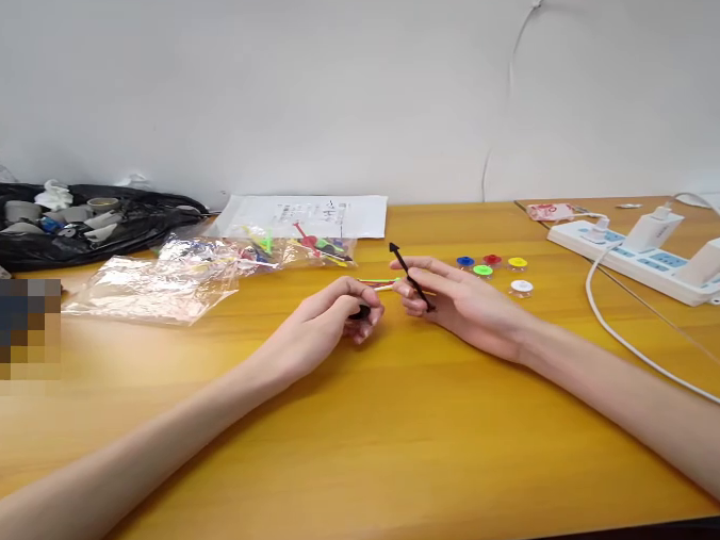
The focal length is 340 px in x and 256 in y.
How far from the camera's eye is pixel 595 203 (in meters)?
0.604

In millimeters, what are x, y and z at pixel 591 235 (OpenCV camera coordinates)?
(316, -62, 434)

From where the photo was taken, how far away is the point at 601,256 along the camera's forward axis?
15.95 inches

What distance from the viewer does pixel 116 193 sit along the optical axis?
1.929 ft

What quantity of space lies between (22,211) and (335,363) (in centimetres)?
57.5

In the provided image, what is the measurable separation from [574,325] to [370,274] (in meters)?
0.243

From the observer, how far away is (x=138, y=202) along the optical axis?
54.8cm

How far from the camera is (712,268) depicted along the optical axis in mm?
317

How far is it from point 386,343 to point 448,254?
0.714 feet

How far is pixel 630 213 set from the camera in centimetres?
59.6

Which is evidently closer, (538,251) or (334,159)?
(538,251)

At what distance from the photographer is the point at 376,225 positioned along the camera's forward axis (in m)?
0.532

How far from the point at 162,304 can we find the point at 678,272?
0.578m

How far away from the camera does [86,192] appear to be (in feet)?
1.950

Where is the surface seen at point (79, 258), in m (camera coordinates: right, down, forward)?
(-0.365, -0.019, 0.478)

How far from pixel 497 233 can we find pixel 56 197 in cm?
70.6

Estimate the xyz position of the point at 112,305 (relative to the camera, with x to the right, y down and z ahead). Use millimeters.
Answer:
(-269, 52, 394)

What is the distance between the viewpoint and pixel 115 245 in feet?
1.598

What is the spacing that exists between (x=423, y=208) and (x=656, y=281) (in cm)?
39.0
